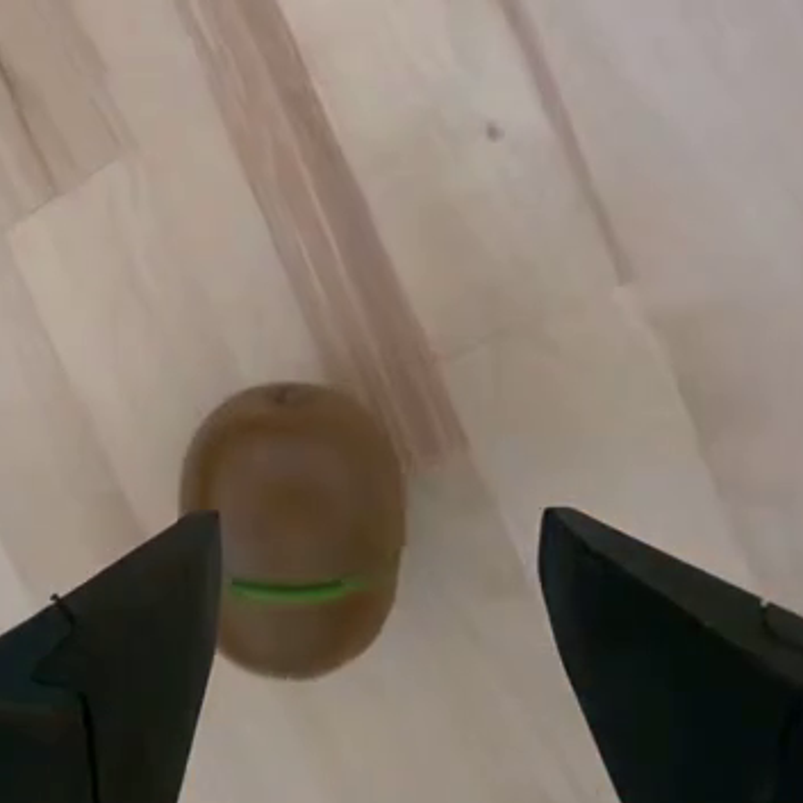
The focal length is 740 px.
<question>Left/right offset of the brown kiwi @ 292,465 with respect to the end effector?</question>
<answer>Left by 1.4 centimetres</answer>
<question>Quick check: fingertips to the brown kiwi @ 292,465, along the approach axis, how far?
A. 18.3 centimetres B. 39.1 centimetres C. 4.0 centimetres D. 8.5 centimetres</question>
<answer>C</answer>
